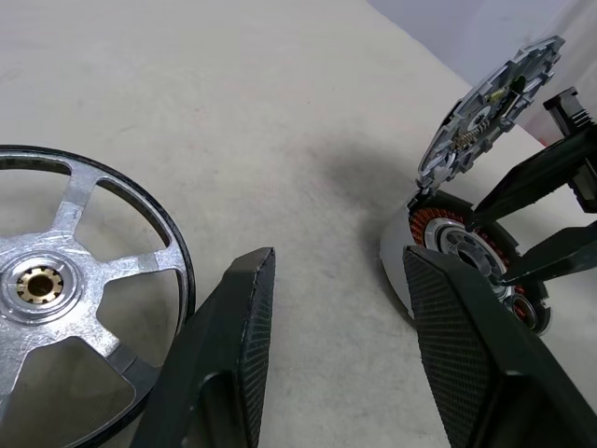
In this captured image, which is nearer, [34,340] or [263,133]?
[34,340]

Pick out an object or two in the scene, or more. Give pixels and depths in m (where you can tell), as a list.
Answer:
- spoked rotor [64,288]: 0.097 m
- lid [492,102]

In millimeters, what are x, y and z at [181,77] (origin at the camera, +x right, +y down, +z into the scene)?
(-73, -94, 229)

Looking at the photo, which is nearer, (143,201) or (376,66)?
(143,201)

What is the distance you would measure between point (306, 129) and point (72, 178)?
0.17m

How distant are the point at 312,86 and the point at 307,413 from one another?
0.25m

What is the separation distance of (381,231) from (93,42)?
20.1 centimetres

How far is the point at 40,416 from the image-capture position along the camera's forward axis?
0.10 m

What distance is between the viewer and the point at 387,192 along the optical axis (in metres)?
0.25

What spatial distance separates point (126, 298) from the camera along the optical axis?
127 millimetres

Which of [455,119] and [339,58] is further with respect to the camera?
[339,58]

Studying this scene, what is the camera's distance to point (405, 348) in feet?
0.55

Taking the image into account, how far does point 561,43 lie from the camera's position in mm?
166

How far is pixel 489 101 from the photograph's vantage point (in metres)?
0.18

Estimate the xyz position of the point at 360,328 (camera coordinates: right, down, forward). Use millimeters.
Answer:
(27, 44, 164)

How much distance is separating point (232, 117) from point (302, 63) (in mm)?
130

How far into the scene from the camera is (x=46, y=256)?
3.80 inches

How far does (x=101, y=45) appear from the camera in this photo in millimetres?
214
